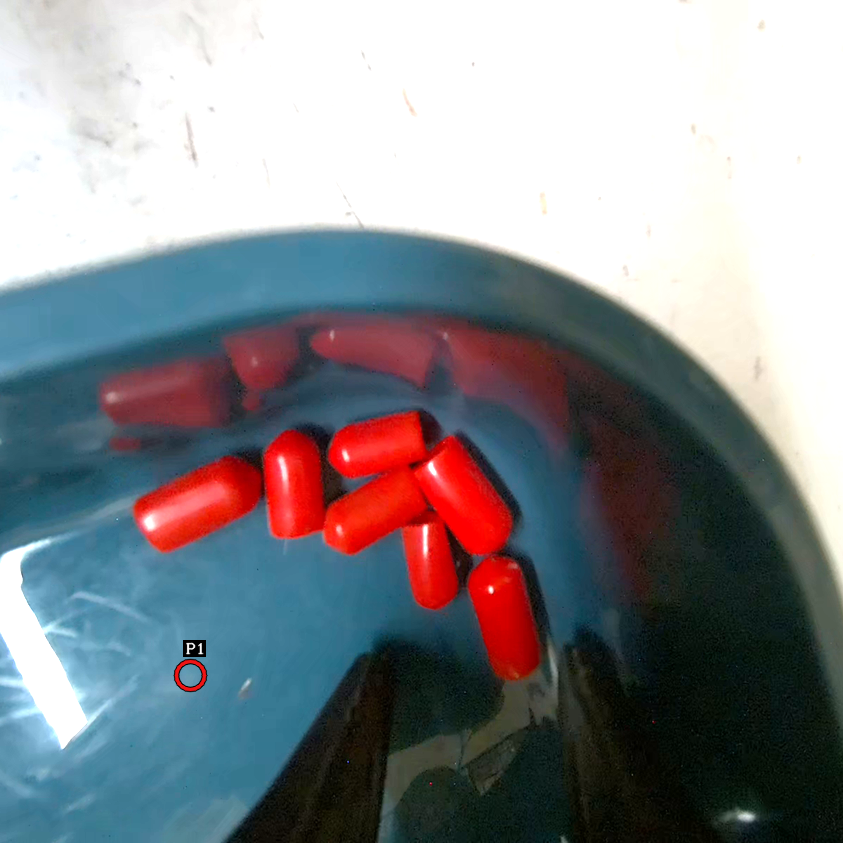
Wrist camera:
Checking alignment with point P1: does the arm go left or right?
left

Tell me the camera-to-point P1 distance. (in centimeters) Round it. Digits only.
9

